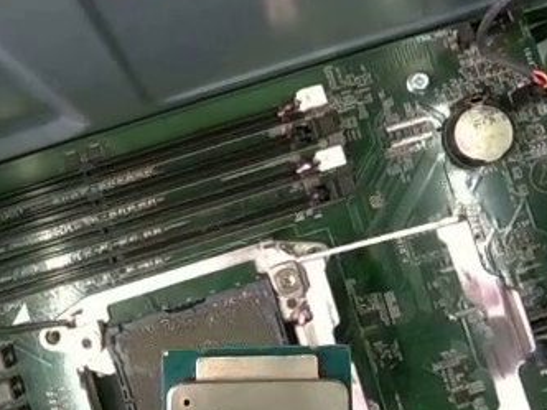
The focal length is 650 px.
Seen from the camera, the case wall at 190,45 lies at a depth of 0.171 meters.
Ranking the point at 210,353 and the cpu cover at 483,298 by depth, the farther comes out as the cpu cover at 483,298.
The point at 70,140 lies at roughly 0.222 meters from the camera.
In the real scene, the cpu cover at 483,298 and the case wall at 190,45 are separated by 0.131 meters, point to point.
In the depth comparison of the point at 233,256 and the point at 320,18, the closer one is the point at 320,18.
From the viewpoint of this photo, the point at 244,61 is 0.205 meters away.
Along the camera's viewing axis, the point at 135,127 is 0.224 meters out.
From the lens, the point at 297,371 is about 0.156 meters away.
